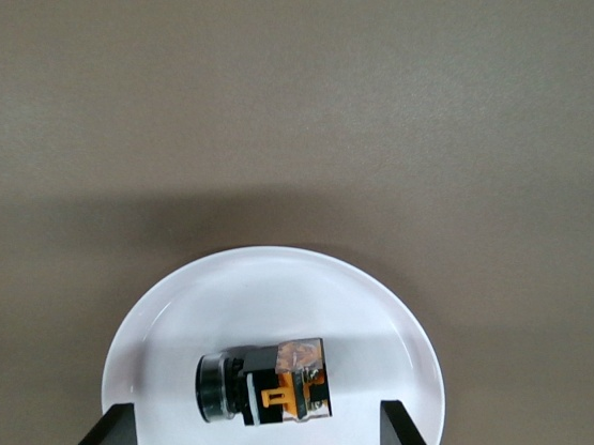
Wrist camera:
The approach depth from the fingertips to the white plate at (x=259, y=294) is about 6.3cm.
